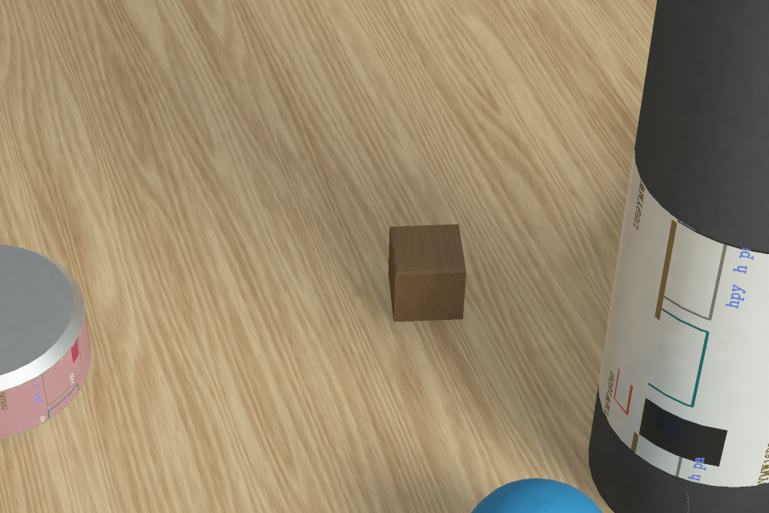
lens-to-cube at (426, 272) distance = 71.9 cm.
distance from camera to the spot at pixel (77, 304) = 69.6 cm.
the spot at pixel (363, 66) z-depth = 86.9 cm.
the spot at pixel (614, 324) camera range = 62.2 cm.
